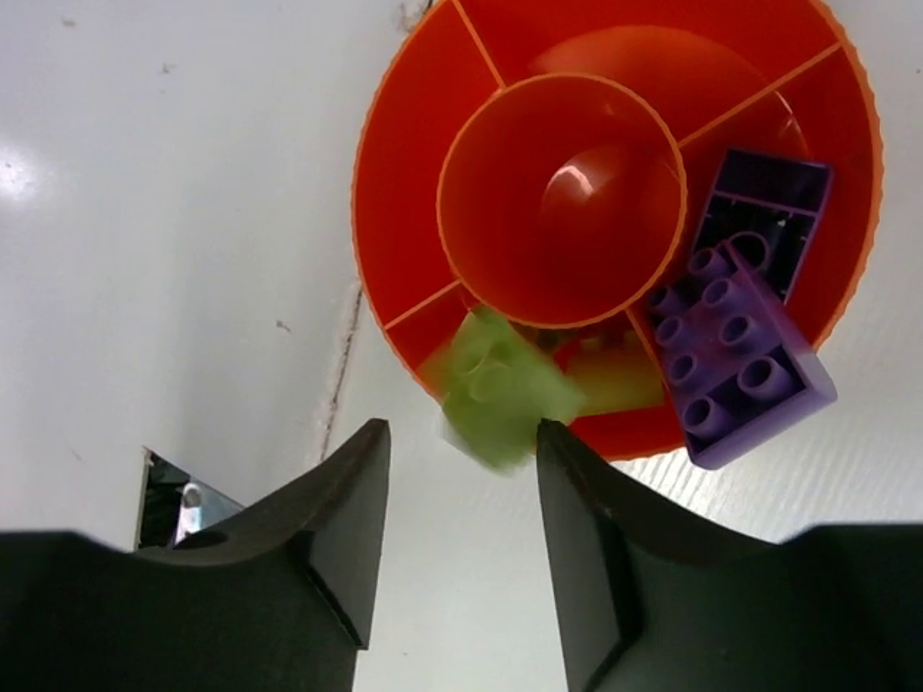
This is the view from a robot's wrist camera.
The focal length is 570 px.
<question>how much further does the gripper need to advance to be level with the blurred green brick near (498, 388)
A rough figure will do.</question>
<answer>0.01 meters.</answer>
